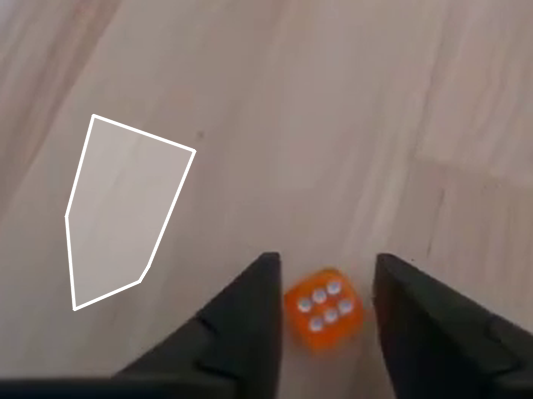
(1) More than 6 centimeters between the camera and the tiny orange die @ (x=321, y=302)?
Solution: Yes.
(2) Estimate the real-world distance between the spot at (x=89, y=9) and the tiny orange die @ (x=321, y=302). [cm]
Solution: Around 11.0 centimeters.
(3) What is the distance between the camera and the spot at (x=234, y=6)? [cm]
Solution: Around 14.7 centimeters.
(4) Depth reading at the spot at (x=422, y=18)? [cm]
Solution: Around 14.2 centimeters.
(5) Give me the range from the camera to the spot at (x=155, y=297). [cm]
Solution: Around 11.8 centimeters.
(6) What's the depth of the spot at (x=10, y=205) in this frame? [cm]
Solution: Around 12.8 centimeters.
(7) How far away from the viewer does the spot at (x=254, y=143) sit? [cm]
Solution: Around 13.1 centimeters.
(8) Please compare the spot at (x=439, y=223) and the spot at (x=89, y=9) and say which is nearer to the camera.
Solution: The spot at (x=439, y=223).
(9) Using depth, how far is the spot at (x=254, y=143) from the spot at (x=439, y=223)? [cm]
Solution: Around 5.2 centimeters.
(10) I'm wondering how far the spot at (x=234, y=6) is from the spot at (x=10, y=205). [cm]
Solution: Around 8.3 centimeters.
